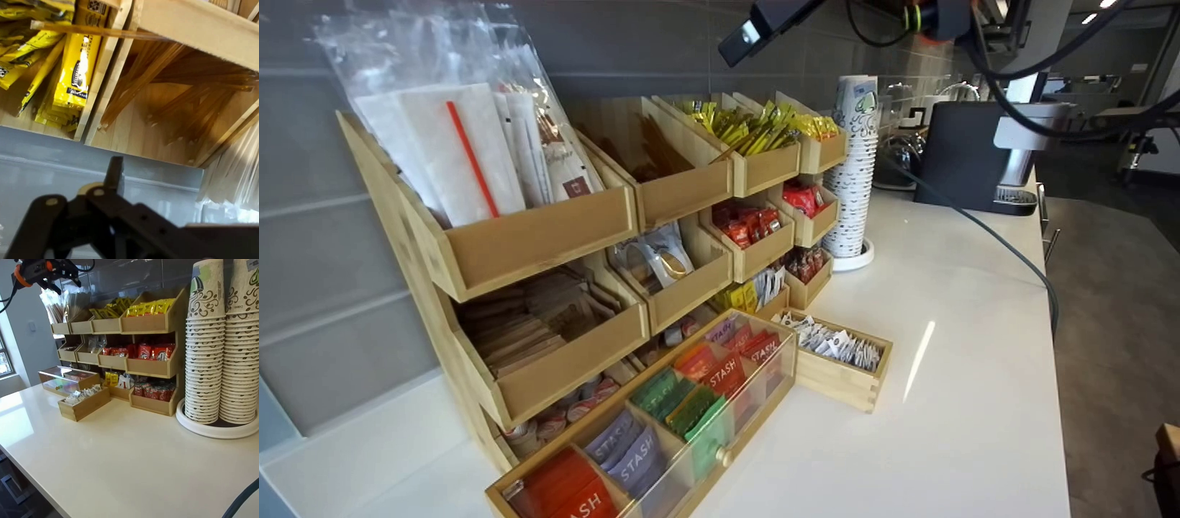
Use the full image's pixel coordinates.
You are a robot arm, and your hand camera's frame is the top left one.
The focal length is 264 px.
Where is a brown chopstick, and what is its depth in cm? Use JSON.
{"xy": [105, 31], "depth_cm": 20.4}
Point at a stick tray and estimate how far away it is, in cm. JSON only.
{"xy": [209, 32], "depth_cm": 24.0}
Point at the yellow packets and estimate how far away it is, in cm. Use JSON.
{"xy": [4, 47], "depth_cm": 21.9}
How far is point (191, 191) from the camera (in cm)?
40.5
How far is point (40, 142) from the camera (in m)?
0.337
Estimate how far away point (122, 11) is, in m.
0.198
